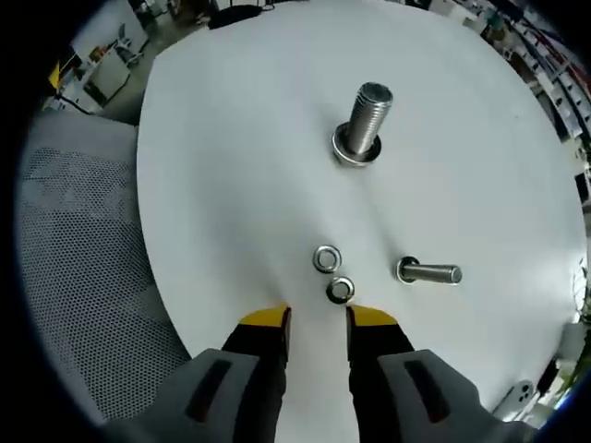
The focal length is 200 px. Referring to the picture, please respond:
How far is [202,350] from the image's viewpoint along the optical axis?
11.8cm

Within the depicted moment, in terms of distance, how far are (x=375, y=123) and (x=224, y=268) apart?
139mm

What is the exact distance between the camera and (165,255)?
13.2 centimetres

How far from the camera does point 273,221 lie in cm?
13.8

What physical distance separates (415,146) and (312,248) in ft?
0.423

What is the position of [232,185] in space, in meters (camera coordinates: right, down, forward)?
(-0.061, -0.028, 0.143)

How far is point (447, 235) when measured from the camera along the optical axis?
13.6 centimetres

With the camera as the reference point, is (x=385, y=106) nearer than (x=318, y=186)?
Yes

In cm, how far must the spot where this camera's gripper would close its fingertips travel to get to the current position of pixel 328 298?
0.2

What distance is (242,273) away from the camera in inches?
5.16

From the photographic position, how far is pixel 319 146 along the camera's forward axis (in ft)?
0.489

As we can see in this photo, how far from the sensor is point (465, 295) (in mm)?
126

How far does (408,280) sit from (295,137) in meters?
0.143

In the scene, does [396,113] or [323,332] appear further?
[396,113]

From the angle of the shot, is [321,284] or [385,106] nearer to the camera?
[385,106]

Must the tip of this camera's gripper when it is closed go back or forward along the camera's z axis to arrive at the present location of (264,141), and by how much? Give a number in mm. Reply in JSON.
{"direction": "forward", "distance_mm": 22}

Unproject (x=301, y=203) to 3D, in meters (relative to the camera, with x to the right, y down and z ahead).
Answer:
(-0.007, -0.013, 0.140)

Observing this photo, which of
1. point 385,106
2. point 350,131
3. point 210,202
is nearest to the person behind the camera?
point 385,106

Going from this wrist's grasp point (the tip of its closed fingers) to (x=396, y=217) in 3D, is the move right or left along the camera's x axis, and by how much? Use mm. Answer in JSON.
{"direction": "right", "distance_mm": 54}

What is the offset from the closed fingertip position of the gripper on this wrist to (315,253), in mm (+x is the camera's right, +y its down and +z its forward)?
(-8, -33, 6)

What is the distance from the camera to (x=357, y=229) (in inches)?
5.40

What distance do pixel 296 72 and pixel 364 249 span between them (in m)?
0.193

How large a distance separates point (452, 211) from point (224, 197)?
0.191 m

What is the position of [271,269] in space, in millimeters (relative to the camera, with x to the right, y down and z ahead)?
(-28, 34, 132)

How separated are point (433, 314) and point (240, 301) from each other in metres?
0.153

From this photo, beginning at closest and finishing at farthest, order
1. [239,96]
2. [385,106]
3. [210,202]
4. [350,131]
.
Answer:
[385,106] → [350,131] → [210,202] → [239,96]

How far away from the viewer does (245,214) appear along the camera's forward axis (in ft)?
0.455
